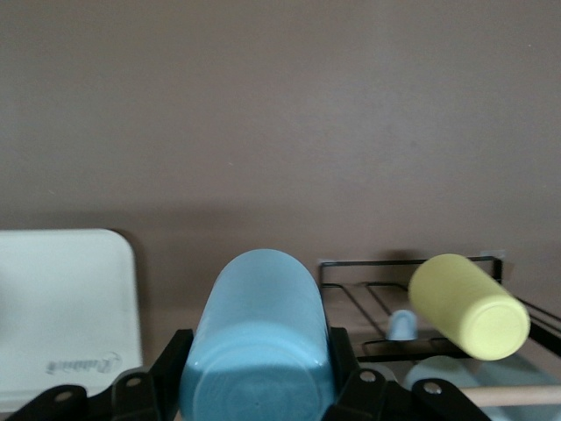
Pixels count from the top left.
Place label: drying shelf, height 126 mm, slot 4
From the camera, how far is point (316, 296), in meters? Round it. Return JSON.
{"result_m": 0.17}
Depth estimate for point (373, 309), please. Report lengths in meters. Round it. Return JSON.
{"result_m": 0.43}
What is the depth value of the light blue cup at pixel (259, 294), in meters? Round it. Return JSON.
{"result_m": 0.15}
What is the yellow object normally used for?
It is normally used for drinking.
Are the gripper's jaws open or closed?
The gripper's jaws are open.
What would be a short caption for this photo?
Upturned cups by a wire rack
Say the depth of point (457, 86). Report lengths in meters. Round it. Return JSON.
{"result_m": 0.40}
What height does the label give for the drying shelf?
126 mm
